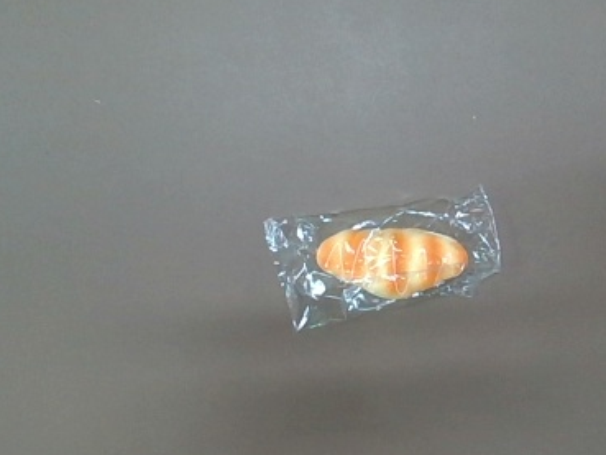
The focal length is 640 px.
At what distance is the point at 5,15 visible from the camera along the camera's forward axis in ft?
1.898

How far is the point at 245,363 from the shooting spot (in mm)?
581

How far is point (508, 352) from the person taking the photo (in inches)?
21.99

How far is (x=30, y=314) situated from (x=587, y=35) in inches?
21.63

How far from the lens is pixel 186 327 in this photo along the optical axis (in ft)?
1.916

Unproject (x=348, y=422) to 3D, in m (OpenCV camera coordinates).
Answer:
(0.043, 0.180, 0.575)

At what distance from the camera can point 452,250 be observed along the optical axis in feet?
1.760

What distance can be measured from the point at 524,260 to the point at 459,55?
188mm

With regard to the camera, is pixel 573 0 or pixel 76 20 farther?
pixel 76 20

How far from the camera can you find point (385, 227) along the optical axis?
0.554 meters

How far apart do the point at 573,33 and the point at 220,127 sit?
0.313 meters

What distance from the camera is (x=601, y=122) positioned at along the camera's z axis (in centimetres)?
53.7

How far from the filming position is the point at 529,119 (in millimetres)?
543

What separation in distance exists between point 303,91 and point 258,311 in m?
0.197

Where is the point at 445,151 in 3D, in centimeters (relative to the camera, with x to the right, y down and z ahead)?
(12.5, -6.6, 55.2)

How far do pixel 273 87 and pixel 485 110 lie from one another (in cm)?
18.4

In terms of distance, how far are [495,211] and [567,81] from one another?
0.415 feet

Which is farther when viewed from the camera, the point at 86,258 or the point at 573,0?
the point at 86,258

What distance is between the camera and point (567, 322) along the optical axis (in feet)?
1.813

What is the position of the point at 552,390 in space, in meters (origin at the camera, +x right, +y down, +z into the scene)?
(0.230, 0.150, 0.558)
